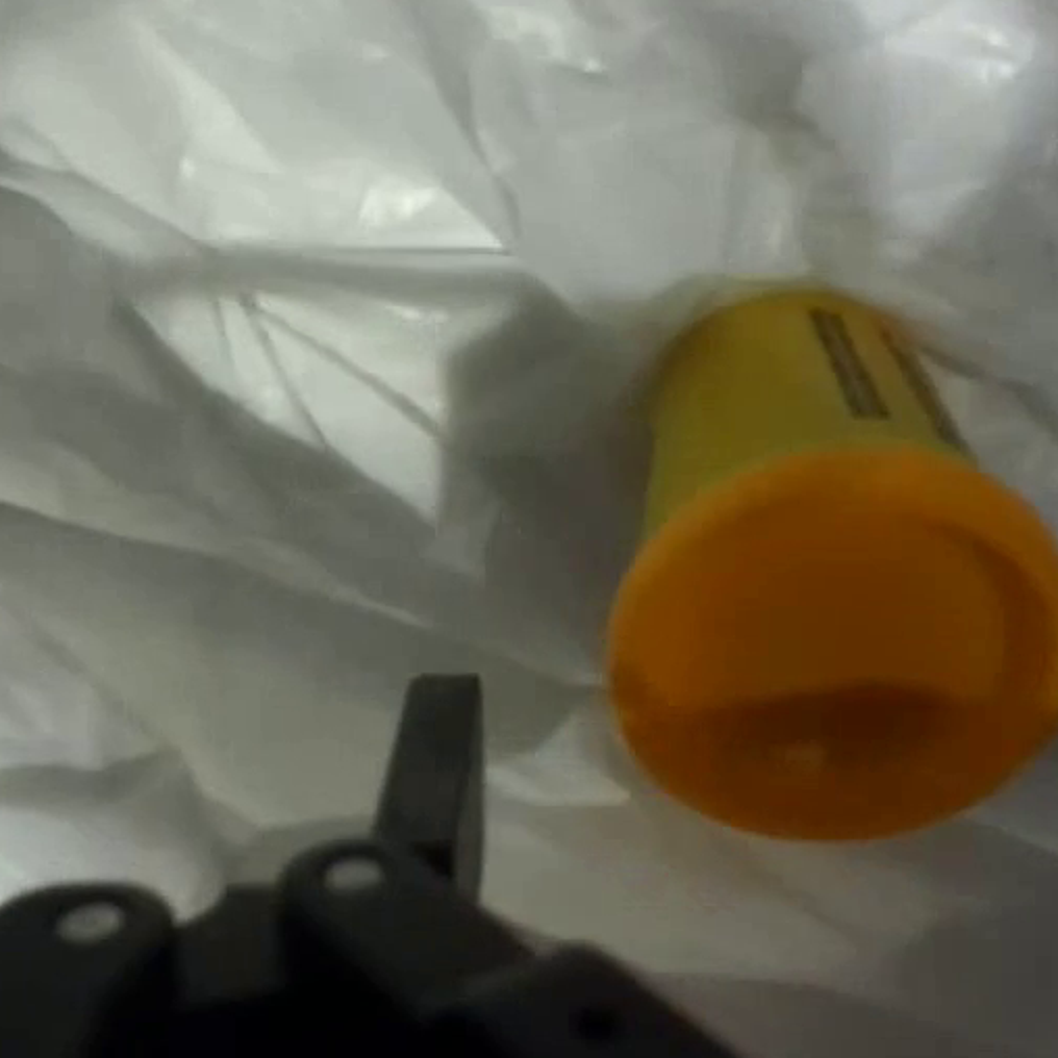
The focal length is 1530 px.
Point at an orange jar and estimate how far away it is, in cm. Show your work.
Position in the image: (842, 575)
Edge pixels: (619, 726), (972, 460)
Size in the image = sqrt((972 - 619)^2 + (726 - 460)^2) = 442 px
True size ≈ 4.7 cm
Distance from the camera = focal length * true size / size in the image = 1530 * 4.7 / 442 = 16.3 cm
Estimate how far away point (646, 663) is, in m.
0.162
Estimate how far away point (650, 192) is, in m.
0.178
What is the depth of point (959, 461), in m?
0.156
